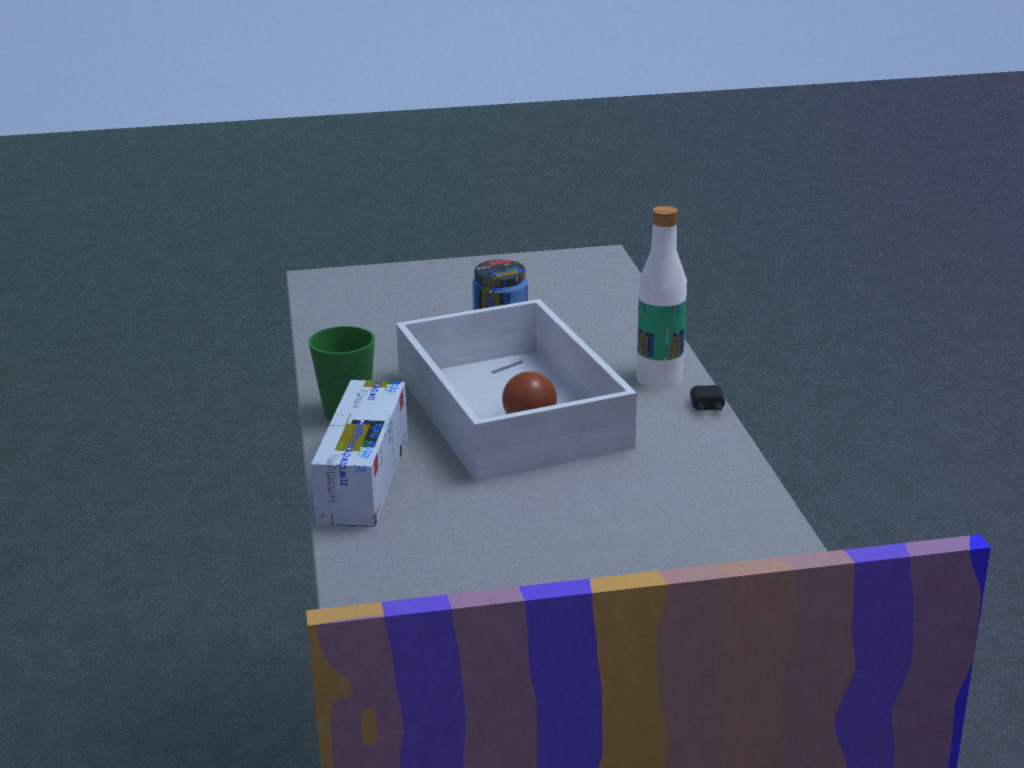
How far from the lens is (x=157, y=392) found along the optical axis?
3895mm

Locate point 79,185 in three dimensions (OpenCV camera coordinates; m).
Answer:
(-1.606, -0.737, 5.438)

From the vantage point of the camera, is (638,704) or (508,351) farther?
(508,351)

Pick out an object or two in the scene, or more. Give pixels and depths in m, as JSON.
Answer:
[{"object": "box", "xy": [360, 454], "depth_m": 1.578}, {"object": "plug", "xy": [707, 397], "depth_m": 1.810}]

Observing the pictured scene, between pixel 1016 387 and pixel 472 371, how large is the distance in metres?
2.361

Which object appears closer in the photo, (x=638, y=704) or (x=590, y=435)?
(x=638, y=704)

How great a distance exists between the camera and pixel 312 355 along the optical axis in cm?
177.3

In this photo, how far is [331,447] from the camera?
159.3cm

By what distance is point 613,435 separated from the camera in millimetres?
1715

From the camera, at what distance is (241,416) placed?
376.4cm

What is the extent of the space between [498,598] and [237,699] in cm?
173.6

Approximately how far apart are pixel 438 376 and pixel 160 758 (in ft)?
3.972

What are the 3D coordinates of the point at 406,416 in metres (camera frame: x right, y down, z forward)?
(-0.126, 0.039, 1.753)

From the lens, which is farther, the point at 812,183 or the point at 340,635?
the point at 812,183

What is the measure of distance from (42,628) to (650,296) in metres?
1.700

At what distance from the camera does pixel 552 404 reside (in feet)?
5.772

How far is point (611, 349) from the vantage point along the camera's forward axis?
6.507ft

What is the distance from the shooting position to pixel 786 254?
4.708 meters
